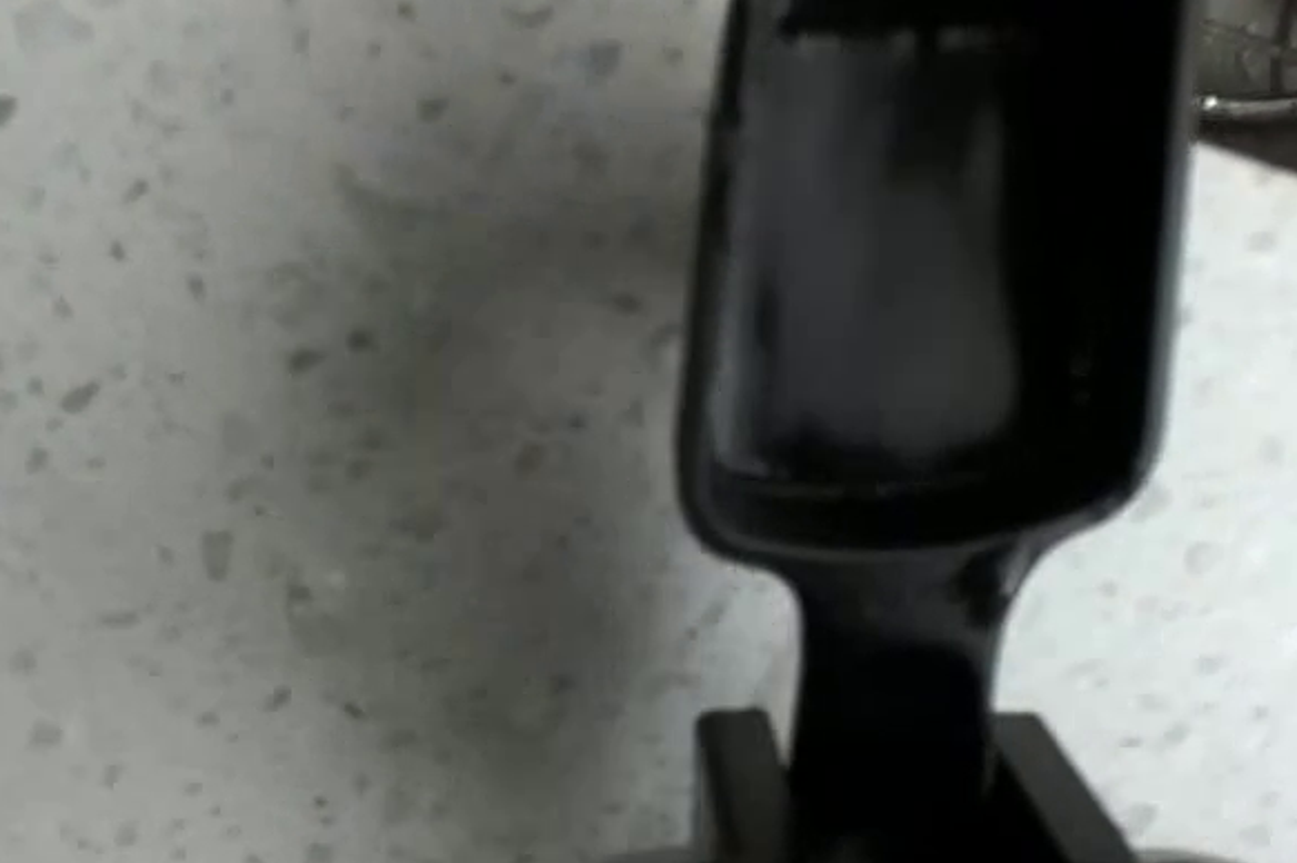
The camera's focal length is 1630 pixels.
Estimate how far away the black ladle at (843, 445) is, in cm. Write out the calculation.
Real size ≈ 3.9 cm
Edges: (680, 427), (1142, 478)
Size in pixels = sqrt((1142 - 680)^2 + (478 - 427)^2) = 465 px
Depth = focal length * real size / size in pixels = 1630 * 3.9 / 465 = 13.7 cm
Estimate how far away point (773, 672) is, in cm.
18.4
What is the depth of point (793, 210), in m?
0.130
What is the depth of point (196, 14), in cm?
14.9
